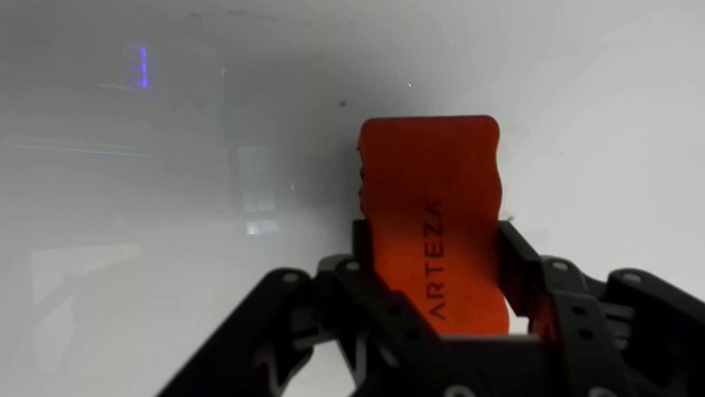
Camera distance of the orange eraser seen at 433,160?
15.3 cm

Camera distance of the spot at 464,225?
15.2 cm

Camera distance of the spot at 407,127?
15.4 cm

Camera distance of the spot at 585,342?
8.5 cm

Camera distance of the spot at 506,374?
8.5 cm

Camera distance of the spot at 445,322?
14.9 cm

